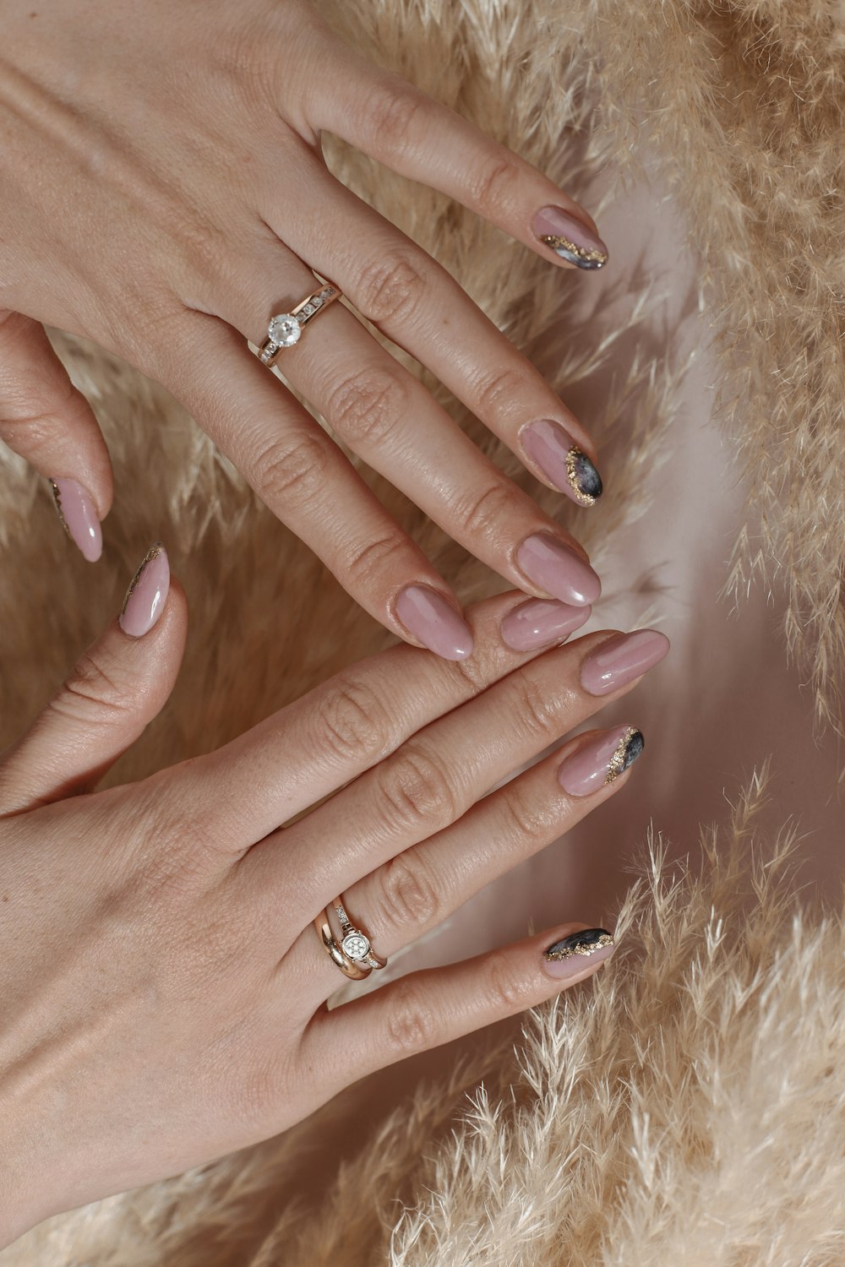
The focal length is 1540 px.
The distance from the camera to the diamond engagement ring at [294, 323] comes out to 10.4 inches.
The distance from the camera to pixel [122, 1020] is 10.6 inches.
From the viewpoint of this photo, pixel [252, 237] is 10.4 inches away.
